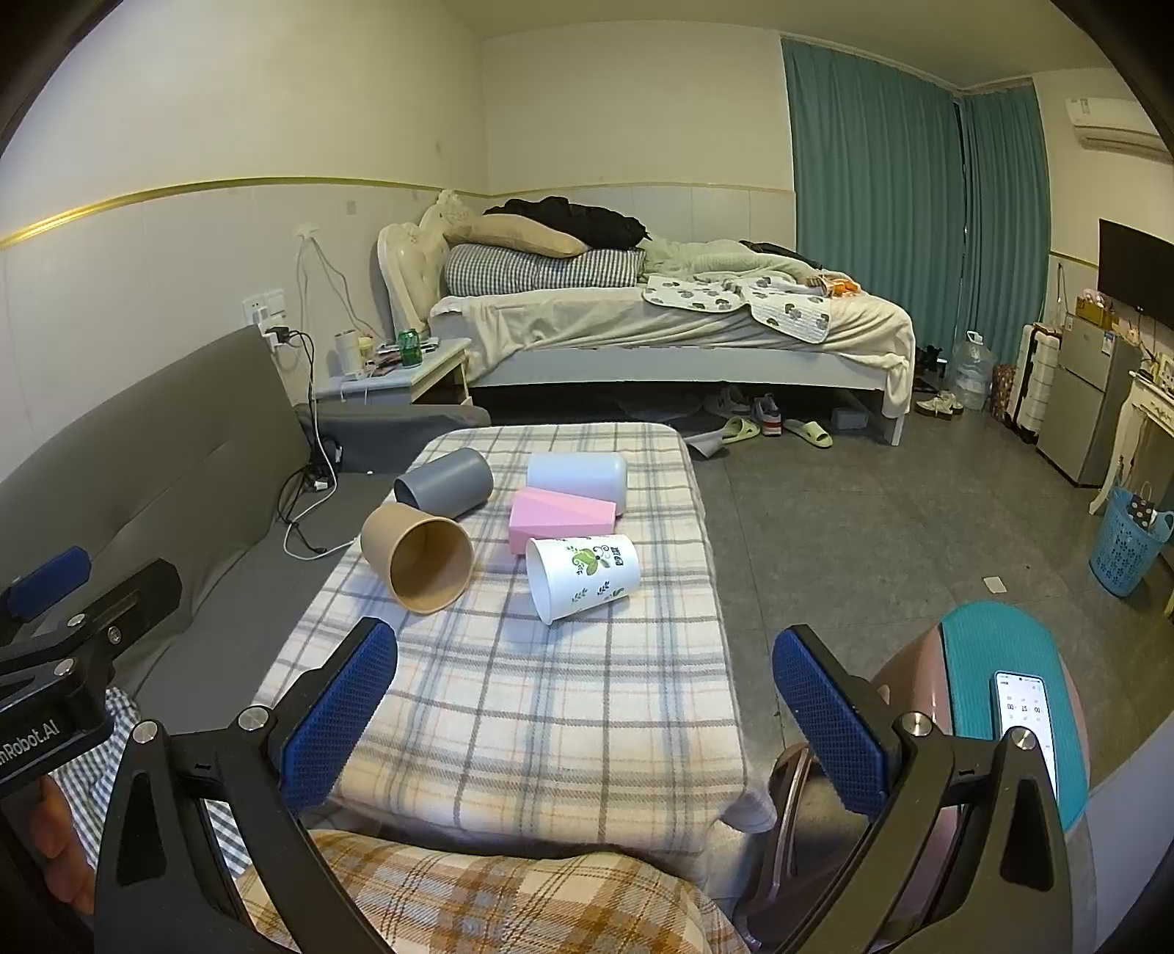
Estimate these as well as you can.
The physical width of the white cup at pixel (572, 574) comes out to 58 mm.
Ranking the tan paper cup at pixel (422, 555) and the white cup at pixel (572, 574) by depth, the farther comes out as the tan paper cup.
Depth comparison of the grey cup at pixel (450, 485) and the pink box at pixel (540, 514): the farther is the grey cup.
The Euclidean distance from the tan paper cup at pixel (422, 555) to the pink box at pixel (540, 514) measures 139 mm.
